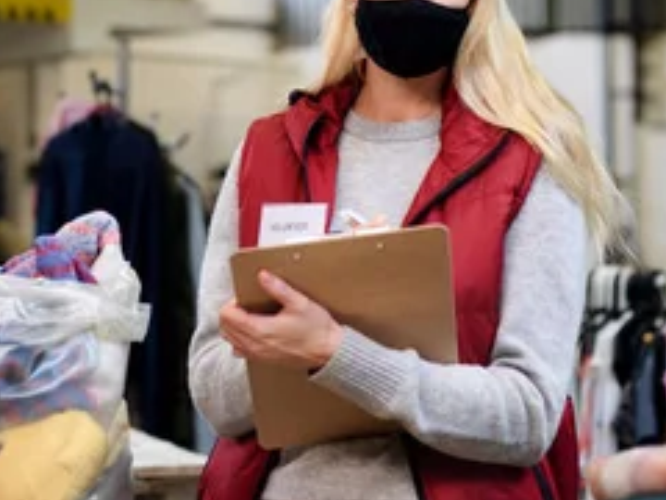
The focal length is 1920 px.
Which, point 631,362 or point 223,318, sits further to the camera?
point 631,362

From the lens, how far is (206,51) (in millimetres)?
15376

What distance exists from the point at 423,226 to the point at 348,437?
29 centimetres

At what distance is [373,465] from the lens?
2056 mm

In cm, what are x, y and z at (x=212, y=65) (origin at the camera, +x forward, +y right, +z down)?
(1443, -91, -139)

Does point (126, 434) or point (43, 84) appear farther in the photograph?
point (43, 84)

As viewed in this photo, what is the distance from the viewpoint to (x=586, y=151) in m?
2.18

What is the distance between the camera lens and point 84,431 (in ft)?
5.94

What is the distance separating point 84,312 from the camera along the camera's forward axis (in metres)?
1.87

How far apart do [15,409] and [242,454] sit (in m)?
0.40

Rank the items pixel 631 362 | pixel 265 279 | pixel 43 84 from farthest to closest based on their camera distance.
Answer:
pixel 43 84
pixel 631 362
pixel 265 279

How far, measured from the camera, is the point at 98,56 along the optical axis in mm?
11398

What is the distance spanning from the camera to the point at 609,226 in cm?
221

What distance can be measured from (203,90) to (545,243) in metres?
12.4

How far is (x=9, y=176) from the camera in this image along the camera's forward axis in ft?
39.9

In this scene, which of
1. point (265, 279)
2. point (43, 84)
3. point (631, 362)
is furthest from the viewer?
point (43, 84)

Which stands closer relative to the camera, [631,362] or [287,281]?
[287,281]

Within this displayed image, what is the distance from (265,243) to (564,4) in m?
14.5

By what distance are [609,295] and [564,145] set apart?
11.1 feet

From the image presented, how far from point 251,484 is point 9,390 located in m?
0.40

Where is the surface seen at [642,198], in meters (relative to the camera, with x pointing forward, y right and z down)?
(15.75, 2.51, -0.42)

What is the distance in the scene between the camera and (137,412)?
20.2 ft

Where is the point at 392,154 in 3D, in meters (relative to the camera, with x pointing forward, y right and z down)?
(2.18, 0.07, -0.11)
